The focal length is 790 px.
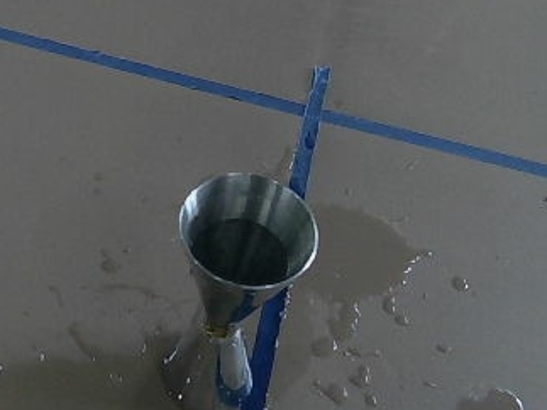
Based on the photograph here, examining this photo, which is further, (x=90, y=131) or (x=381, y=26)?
(x=381, y=26)

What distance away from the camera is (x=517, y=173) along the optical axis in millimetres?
468

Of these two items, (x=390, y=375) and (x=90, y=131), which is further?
(x=90, y=131)

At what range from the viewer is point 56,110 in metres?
0.435

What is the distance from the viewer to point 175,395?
0.348 meters

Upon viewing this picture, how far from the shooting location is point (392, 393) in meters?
0.369

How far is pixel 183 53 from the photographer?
1.575 ft

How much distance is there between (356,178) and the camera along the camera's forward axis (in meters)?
0.445

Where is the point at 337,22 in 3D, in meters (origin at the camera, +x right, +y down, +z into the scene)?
(0.042, -0.119, 0.523)

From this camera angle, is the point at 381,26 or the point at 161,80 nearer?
the point at 161,80

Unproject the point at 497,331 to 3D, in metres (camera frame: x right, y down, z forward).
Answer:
(0.109, 0.062, 0.400)

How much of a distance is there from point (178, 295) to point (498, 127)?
0.230m

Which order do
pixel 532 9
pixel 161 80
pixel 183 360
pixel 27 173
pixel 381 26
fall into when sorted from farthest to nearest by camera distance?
pixel 532 9, pixel 381 26, pixel 161 80, pixel 27 173, pixel 183 360

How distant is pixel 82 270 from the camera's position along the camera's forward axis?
377 millimetres

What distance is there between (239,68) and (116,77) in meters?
0.076

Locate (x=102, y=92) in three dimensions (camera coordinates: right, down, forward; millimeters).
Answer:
(-99, -65, 449)

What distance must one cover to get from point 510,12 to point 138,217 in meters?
0.314

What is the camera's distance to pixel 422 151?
1.529 ft

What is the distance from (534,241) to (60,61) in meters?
0.287

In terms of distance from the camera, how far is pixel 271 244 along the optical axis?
0.284 meters

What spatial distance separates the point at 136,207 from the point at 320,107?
0.439 ft

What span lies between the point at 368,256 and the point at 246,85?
0.434 ft

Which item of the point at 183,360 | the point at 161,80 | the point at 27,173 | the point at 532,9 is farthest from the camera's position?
the point at 532,9
